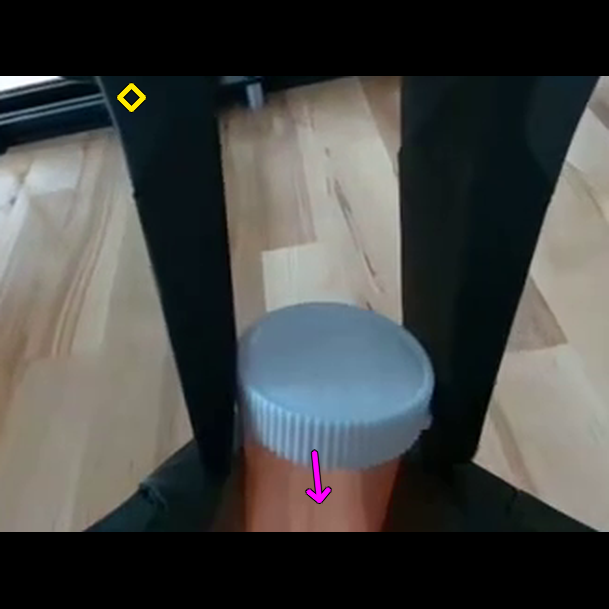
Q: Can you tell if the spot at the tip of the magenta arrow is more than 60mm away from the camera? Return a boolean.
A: True
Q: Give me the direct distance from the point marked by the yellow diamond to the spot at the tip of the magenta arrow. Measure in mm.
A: 57mm
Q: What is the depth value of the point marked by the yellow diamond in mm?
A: 67mm
